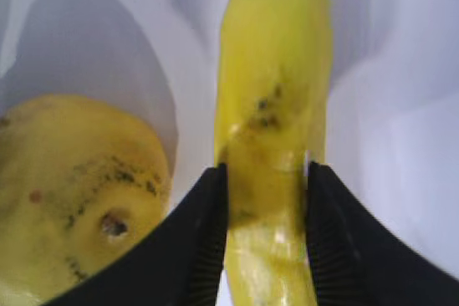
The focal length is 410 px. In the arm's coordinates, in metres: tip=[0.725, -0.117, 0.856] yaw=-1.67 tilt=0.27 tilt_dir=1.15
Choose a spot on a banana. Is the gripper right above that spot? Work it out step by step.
Banana: pixel (272, 114)
Going straight down, the gripper lands at: (265, 193)
Offset right in the picture ≈ 0.002 m
Offset up in the picture ≈ 0.026 m
Picture right, in the arm's axes = (cos(yaw), sin(yaw)) = (cos(-1.67), sin(-1.67)) = (-0.099, -0.995)
Picture up, in the arm's axes = (-sin(yaw), cos(yaw)) = (0.995, -0.099)
Move = offset right × picture right + offset up × picture up = 0.002 × (-0.099, -0.995) + 0.026 × (0.995, -0.099) = (0.026, -0.005) m
Goal = tip + move = (0.725, -0.117) + (0.026, -0.005) = (0.751, -0.122) m
Distance to move = √(0.026² + (-0.005)²) = 0.026 m
Lined up (within 0.02 m)? 0.026 ≥ 0.02, so no
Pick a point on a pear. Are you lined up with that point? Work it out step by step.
Pear: pixel (76, 197)
Going straight down, the gripper lands at: (265, 193)
Offset right in the picture ≈ -0.054 m
Offset up in the picture ≈ -0.001 m
Picture right, in the arm's axes = (cos(yaw), sin(yaw)) = (cos(-1.67), sin(-1.67)) = (-0.099, -0.995)
Picture up, in the arm's axes = (-sin(yaw), cos(yaw)) = (0.995, -0.099)
Move = offset right × picture right + offset up × picture up = -0.054 × (-0.099, -0.995) + (-0.001) × (0.995, -0.099) = (0.004, 0.054) m
Goal = tip + move = (0.725, -0.117) + (0.004, 0.054) = (0.729, -0.063) m
Distance to move = √(0.004² + 0.054²) = 0.054 m
Lined up (within 0.02 m)? 0.054 ≥ 0.02, so no
